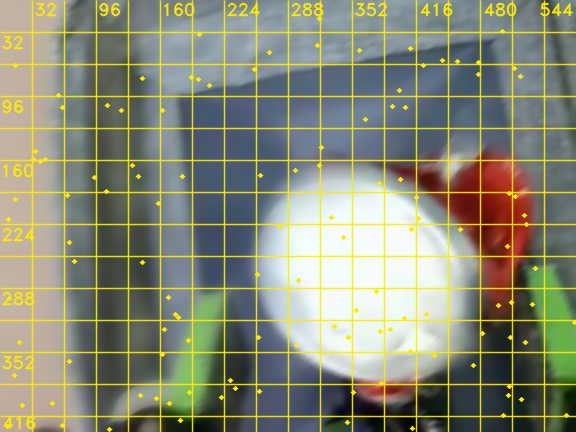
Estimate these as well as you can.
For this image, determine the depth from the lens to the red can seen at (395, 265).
0.137 m
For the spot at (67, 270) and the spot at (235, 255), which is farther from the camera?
The spot at (235, 255)
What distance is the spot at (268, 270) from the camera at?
0.144 m
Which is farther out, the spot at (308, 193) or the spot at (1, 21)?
The spot at (1, 21)
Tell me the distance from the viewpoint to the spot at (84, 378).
0.266 m
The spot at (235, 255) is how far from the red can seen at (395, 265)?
0.206 m
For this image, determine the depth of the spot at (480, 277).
0.139 m
